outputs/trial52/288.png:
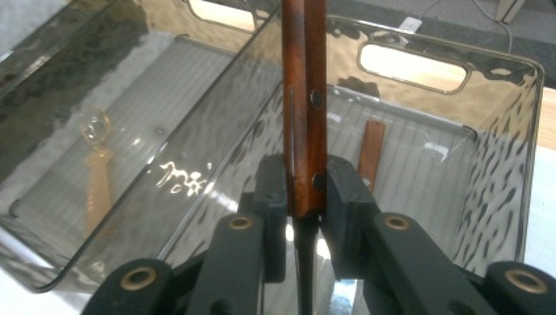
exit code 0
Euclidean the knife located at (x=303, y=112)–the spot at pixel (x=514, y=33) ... 1.617m.
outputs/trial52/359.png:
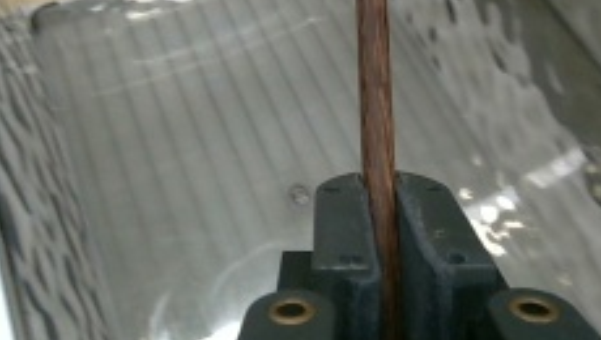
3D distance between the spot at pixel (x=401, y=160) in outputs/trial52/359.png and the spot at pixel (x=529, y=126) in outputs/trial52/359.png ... 0.052m.
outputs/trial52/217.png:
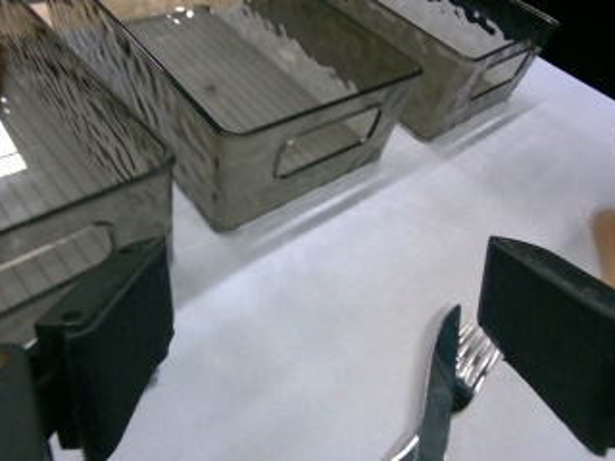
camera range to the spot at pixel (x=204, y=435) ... 0.181m.
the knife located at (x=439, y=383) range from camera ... 0.212m.
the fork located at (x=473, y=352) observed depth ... 0.235m.
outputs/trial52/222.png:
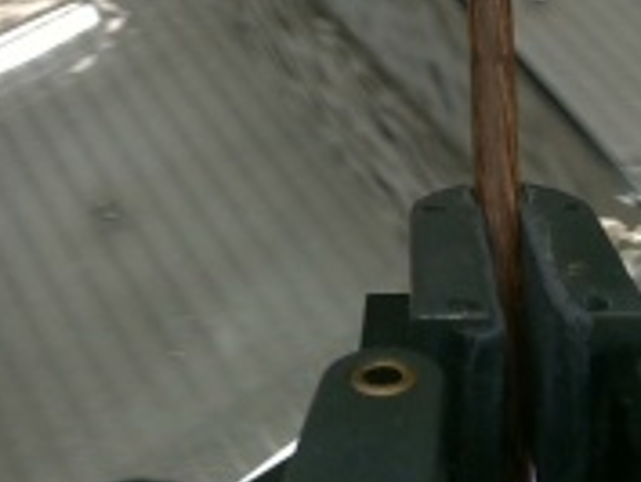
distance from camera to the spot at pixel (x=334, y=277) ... 0.254m.
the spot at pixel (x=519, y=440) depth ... 0.087m.
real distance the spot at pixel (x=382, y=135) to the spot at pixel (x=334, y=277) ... 0.053m.
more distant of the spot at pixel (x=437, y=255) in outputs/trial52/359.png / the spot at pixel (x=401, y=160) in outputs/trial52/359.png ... The spot at pixel (x=401, y=160) in outputs/trial52/359.png.
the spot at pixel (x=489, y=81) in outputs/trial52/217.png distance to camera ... 0.355m.
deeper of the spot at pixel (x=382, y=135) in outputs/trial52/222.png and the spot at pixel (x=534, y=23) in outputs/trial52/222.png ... The spot at pixel (x=534, y=23) in outputs/trial52/222.png.
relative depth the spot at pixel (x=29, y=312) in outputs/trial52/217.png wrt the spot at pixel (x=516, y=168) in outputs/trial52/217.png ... -0.188m.
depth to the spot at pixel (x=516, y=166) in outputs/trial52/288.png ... 0.165m.
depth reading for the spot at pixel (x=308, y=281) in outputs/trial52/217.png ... 0.242m.
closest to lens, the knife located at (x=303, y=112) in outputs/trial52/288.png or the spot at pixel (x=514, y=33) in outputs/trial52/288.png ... The knife located at (x=303, y=112) in outputs/trial52/288.png.
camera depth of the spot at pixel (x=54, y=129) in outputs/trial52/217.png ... 0.267m.
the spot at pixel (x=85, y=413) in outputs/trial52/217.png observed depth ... 0.065m.
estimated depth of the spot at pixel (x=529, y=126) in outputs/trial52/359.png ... 0.214m.
